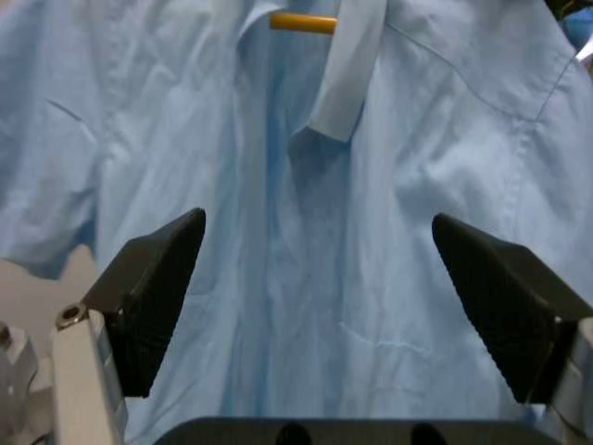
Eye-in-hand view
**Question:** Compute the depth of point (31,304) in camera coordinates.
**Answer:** About 538 mm

